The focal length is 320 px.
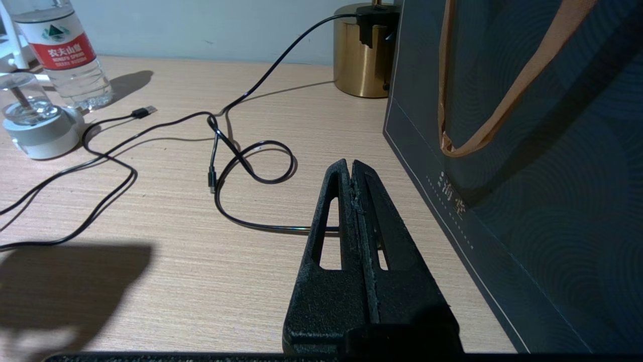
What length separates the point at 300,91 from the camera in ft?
1.596

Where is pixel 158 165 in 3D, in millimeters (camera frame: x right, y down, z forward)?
(-188, -21, 363)

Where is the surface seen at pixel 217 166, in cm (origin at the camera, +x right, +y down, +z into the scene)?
(-11.9, -1.9, 35.9)

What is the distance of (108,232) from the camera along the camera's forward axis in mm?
293

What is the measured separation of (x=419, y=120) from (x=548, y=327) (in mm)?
185

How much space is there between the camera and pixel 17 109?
345 millimetres

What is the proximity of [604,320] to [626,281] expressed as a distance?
2.6 centimetres

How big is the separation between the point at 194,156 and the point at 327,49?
0.987 feet

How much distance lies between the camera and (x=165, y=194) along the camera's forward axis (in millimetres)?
328

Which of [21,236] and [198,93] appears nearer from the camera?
[21,236]

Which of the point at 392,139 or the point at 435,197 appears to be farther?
the point at 392,139

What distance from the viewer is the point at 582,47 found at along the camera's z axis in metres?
0.138

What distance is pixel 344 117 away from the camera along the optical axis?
43.1cm

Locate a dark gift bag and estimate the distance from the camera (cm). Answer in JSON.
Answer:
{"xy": [527, 176], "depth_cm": 18.0}

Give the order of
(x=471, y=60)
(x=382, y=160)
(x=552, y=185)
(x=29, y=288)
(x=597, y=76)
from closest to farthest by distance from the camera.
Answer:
(x=597, y=76)
(x=552, y=185)
(x=471, y=60)
(x=29, y=288)
(x=382, y=160)

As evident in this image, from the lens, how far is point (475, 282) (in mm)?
251

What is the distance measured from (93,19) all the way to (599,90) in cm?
71.5

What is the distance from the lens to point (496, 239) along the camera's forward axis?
217mm
